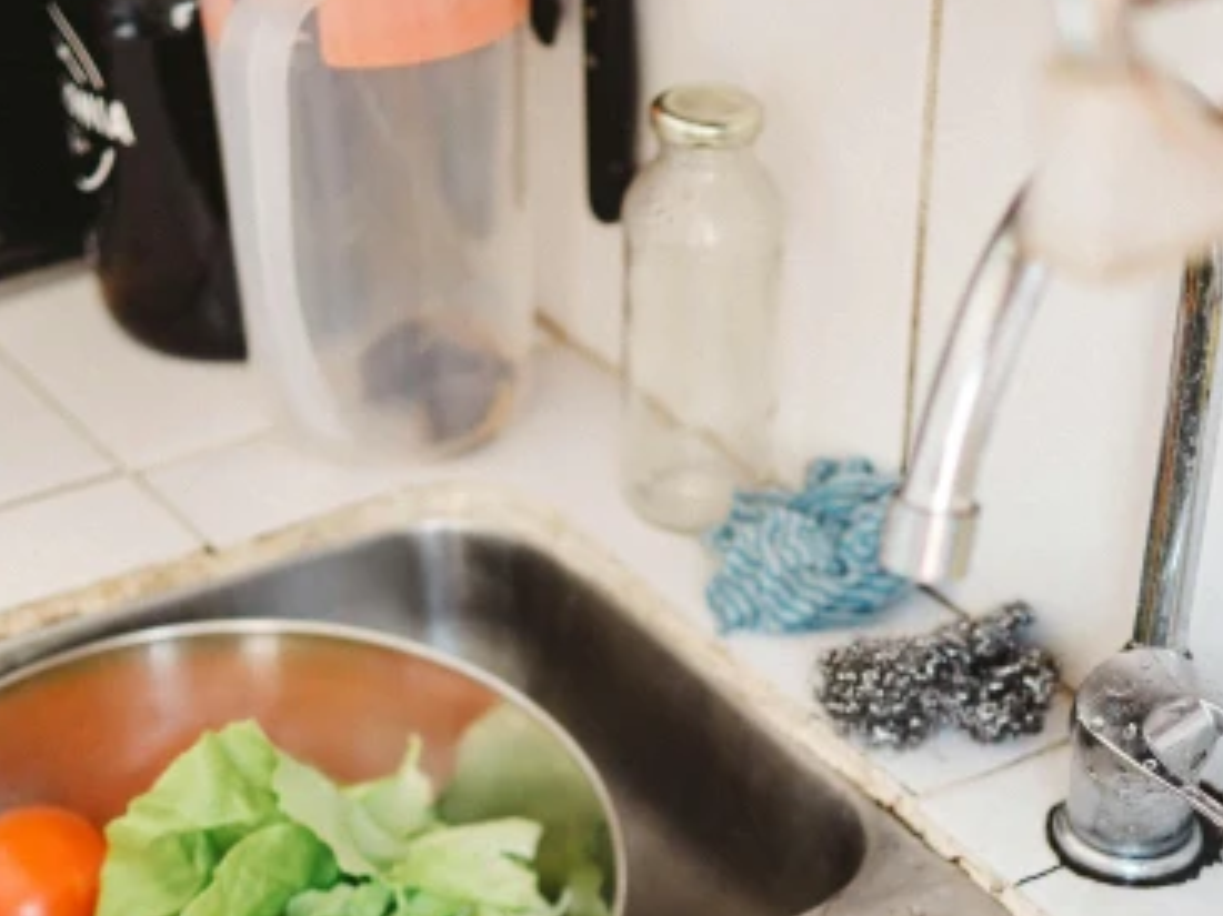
What's the camera depth reading for the glass jar at (701, 311), in m?
1.47
distance from camera to the plastic pitcher at (378, 138), in m?
1.49
i need the depth for the metal mixing bowl at (138, 734)
(Unit: m)
1.47
